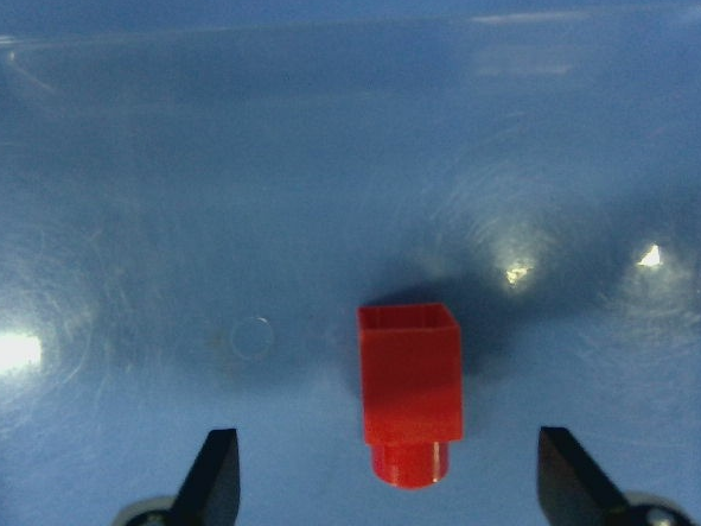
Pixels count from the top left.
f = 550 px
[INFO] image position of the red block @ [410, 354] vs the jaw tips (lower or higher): higher
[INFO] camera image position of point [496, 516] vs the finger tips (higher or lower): lower
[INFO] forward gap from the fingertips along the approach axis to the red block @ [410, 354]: 12 mm
